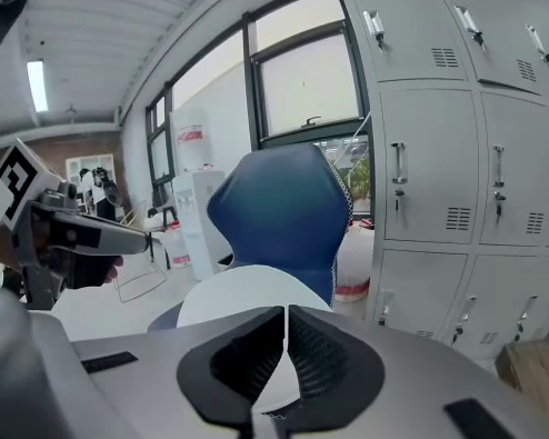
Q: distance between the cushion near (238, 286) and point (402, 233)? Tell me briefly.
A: Straight-line distance, the cushion near (238, 286) to point (402, 233): 507 mm.
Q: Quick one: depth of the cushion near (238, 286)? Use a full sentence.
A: From the lens, the cushion near (238, 286) is about 476 mm away.
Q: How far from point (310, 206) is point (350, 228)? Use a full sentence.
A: Point (310, 206) lies at a distance from point (350, 228) of about 364 mm.
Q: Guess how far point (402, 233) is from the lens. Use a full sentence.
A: The range from the camera to point (402, 233) is 411 mm.
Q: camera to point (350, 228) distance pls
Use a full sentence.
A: Point (350, 228) has a depth from the camera of 708 mm.
